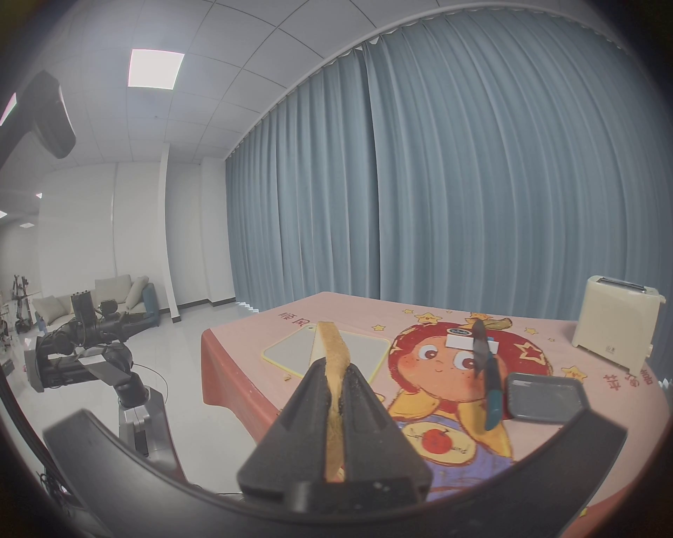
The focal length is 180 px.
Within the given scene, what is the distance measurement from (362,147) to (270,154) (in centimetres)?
140.6

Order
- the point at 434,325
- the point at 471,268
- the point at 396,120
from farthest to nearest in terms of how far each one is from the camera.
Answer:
the point at 396,120, the point at 471,268, the point at 434,325

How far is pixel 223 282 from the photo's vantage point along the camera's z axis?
10.294 feet

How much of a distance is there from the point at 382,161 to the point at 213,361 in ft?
4.358

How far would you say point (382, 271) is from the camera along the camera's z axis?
1.183 m

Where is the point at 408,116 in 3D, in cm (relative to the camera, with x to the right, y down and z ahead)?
(46.7, -99.3, 91.6)

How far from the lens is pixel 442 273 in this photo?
0.992 metres

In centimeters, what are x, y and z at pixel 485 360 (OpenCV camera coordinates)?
(23.4, 14.4, 21.7)

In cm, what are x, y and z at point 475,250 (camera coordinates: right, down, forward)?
(75.9, -10.1, 84.6)

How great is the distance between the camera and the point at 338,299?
0.761m

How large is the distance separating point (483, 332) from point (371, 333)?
0.874ft

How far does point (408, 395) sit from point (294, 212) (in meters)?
1.789

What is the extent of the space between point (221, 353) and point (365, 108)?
165.2 centimetres

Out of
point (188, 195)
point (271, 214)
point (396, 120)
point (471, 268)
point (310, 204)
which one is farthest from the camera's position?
point (188, 195)

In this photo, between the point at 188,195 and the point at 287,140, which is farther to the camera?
the point at 188,195

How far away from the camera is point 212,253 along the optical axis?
117.18 inches

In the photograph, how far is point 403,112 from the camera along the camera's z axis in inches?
36.04

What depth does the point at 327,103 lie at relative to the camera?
1.285m

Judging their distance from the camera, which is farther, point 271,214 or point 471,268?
point 271,214

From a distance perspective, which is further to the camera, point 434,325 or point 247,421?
point 434,325

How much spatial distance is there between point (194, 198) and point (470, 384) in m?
4.253

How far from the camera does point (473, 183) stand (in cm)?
78.9

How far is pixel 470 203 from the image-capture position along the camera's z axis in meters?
0.828
